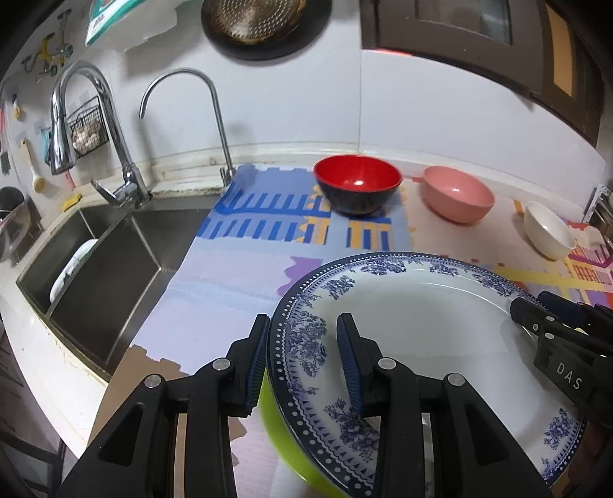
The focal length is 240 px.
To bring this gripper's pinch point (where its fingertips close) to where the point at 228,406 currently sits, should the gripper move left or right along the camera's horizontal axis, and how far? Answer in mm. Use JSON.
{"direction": "left", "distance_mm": 24}

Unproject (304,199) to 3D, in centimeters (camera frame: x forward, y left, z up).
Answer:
(35.1, 0.0, 9.3)

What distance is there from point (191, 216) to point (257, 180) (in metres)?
0.134

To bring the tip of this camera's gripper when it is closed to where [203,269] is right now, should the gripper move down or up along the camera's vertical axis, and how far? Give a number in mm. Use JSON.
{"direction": "up", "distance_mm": 24}

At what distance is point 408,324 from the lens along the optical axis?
0.129m

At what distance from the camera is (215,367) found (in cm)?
7.1

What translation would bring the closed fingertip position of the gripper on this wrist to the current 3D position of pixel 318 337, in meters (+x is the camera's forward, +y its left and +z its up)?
(-0.015, -0.008, -0.005)

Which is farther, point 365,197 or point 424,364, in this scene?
point 365,197

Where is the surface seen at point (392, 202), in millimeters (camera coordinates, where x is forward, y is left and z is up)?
(335, -135, 88)

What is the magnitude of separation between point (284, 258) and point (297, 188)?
0.159 m

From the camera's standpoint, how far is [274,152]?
407mm

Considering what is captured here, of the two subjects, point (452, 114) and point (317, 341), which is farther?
point (452, 114)

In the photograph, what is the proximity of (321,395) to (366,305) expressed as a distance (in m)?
0.062

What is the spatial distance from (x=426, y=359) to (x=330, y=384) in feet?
0.199

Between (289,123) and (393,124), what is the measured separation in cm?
18.4

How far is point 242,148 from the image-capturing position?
0.416 metres

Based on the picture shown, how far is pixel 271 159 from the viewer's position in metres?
0.412

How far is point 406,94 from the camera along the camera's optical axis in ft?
0.951

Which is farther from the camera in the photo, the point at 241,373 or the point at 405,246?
the point at 405,246

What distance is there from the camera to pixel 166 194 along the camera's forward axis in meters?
0.440

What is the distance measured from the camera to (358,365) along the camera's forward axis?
2.97 inches

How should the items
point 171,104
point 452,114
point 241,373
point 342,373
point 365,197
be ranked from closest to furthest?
1. point 241,373
2. point 342,373
3. point 365,197
4. point 452,114
5. point 171,104

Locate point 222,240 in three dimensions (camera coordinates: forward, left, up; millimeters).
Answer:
(297, 107, 27)

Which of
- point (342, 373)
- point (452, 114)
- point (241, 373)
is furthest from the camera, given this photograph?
point (452, 114)

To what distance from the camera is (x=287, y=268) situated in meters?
0.254

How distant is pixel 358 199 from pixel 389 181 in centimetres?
7.5

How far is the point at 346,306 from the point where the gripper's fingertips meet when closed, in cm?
2.6
